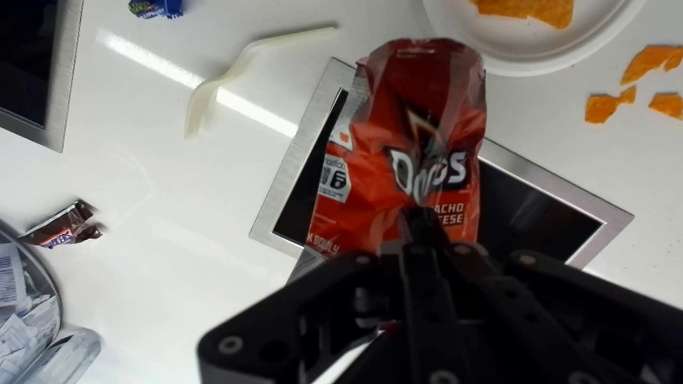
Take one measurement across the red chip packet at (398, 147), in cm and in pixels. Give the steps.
Actual span ≈ 6.6 cm
Edge pixels: (327, 143), (477, 153)
Span in pixels = √((477 − 327)² + (153 − 143)²) = 150 px
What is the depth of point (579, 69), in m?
0.282
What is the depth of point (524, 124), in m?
0.304
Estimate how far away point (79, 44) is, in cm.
30.9
